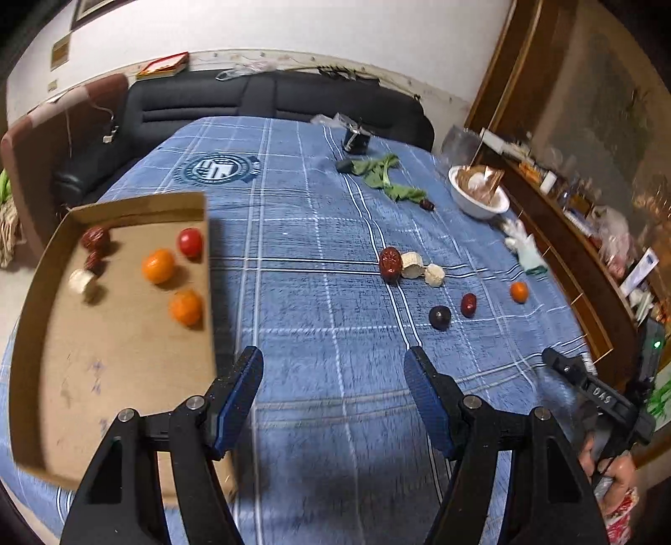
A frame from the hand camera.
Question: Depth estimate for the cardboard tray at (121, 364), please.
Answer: 149 millimeters

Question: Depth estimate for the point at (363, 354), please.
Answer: 224 millimeters

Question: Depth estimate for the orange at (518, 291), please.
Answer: 321 millimeters

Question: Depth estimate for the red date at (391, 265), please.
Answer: 281 millimeters

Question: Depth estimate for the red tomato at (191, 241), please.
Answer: 230 millimeters

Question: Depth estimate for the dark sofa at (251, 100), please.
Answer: 1018 millimeters

